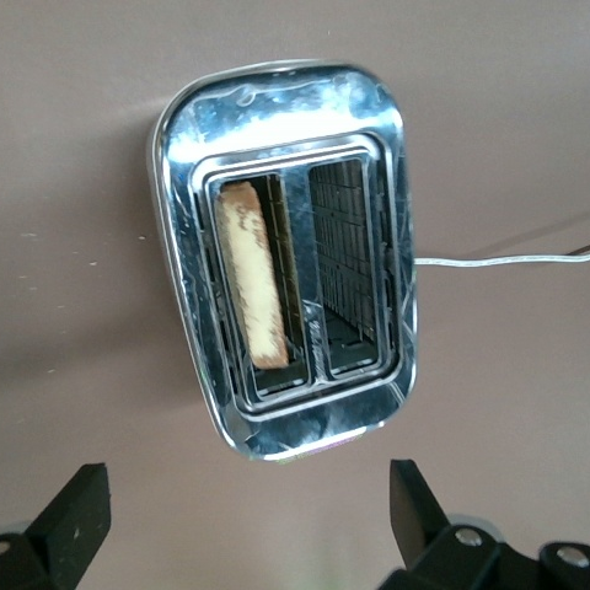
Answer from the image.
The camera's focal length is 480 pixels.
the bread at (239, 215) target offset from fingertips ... left 1.4cm, up 9.4cm, forward 13.2cm
